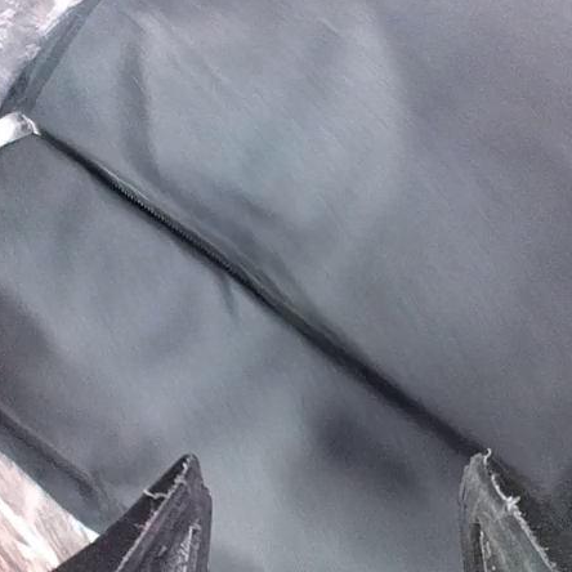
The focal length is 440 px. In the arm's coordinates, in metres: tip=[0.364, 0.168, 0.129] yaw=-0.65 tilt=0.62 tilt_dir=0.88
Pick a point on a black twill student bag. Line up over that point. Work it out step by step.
Black twill student bag: at (329, 224)
Spot straight below the gripper: (329, 415)
Error right in the image ≈ 0.000 m
Error up in the image ≈ 0.089 m
Image right, in the arm's axes = (cos(yaw), sin(yaw)) = (cos(-0.65), sin(-0.65)) = (0.796, -0.605)
Image up, in the arm's axes = (-sin(yaw), cos(yaw)) = (0.605, 0.796)
Move = error right * image right + error up * image up = 0.000 * (0.796, -0.605) + 0.089 * (0.605, 0.796) = (0.054, 0.071) m
New position = tip + move = (0.364, 0.168) + (0.054, 0.071) = (0.418, 0.239) m
Distance to move = sqrt(0.054^2 + 0.071^2) = 0.089 m
Lined up to begin with (within 0.02 m)? 0.089 >= 0.02, so no
